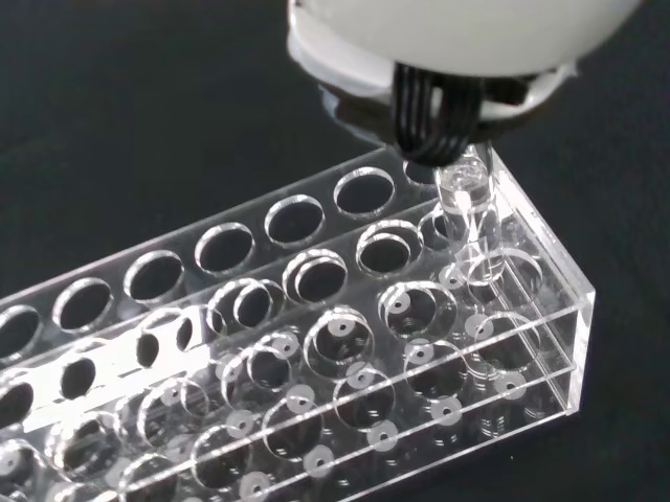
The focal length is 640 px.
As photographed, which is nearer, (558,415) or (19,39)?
(558,415)

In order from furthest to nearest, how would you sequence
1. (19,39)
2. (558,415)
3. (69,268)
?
(19,39)
(69,268)
(558,415)

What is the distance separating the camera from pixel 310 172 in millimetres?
320

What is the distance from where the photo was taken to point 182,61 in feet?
1.317

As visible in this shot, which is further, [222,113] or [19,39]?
[19,39]

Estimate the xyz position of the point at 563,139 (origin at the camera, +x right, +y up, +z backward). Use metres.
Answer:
(0.104, 0.052, -0.298)

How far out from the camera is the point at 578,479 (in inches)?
8.26

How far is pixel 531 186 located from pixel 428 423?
0.121 m

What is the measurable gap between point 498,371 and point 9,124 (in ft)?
1.086

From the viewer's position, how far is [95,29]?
44.6 centimetres

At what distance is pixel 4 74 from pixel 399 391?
1.189 feet

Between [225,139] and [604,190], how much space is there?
0.192 m

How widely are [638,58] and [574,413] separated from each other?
194mm

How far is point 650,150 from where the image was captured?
0.933ft

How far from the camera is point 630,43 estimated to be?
328mm

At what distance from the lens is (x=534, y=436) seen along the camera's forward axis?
0.220m

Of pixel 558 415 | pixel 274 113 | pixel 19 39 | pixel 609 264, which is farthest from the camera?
pixel 19 39

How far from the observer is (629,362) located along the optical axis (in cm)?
23.0

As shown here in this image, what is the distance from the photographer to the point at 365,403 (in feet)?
0.769

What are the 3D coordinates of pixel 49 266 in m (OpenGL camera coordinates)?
(-0.142, -0.007, -0.317)

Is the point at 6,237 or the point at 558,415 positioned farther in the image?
the point at 6,237

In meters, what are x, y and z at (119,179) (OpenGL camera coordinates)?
(-0.117, 0.039, -0.345)

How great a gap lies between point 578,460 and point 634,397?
0.100ft
